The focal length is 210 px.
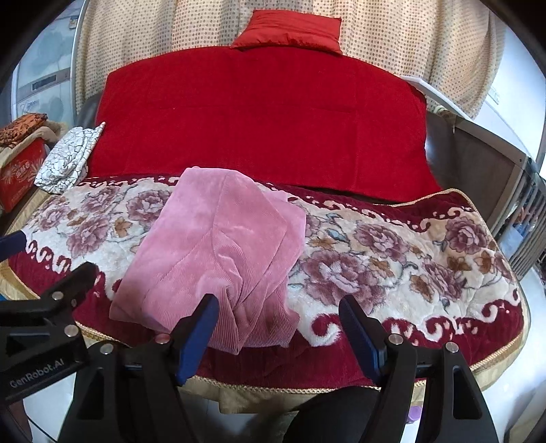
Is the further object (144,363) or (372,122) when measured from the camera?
(372,122)

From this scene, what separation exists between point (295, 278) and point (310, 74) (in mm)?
653

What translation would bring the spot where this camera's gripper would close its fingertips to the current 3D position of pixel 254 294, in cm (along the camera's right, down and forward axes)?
(-2.6, 2.4, 9.9)

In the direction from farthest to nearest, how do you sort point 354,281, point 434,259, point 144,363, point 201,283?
point 434,259, point 354,281, point 201,283, point 144,363

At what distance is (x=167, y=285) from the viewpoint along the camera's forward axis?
7.61 inches

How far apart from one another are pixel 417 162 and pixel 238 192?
2.219 ft

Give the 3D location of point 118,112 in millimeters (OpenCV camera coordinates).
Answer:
(-645, -521, 550)

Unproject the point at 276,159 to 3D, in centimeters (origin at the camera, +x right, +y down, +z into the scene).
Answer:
(-0.1, -23.3, 58.0)

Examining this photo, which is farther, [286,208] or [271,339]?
[286,208]

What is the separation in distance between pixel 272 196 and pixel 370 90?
1.989 feet

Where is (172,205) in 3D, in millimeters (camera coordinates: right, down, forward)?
(-167, -56, 306)

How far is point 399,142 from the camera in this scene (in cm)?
57.5

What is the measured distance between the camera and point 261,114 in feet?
1.86

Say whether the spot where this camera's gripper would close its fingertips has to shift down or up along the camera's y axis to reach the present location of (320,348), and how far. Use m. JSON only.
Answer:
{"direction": "down", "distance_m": 0.107}

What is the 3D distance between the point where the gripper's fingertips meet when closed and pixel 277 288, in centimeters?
12.1

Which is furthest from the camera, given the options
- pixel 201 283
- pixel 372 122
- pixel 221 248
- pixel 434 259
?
pixel 372 122

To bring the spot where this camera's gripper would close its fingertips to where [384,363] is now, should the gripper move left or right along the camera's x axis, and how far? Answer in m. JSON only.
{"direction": "right", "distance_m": 0.043}

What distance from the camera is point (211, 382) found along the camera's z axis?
228 mm

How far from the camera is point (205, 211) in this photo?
0.28 m

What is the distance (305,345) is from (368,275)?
0.553 ft

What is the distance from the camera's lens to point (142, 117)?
55.7 centimetres

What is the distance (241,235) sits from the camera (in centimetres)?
25.3

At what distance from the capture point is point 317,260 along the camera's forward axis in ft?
1.15

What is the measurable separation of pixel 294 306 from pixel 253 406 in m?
0.17

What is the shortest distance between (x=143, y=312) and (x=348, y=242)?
14.50 inches

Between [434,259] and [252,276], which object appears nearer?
[252,276]

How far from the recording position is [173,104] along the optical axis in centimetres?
55.6
